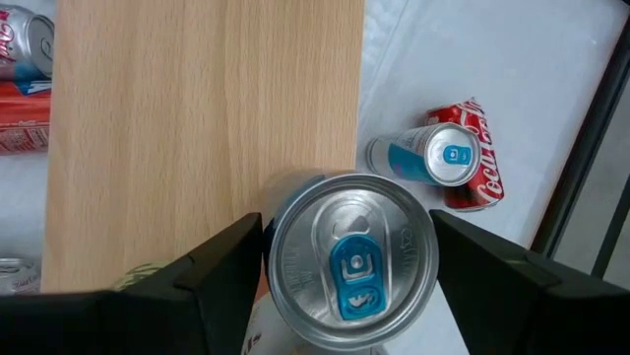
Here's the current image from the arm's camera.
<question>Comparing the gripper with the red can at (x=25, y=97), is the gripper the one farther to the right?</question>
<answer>Yep</answer>
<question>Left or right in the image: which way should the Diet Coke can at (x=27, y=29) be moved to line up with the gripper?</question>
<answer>Right</answer>
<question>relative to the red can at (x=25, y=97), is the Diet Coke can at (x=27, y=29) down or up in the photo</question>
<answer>Up</answer>
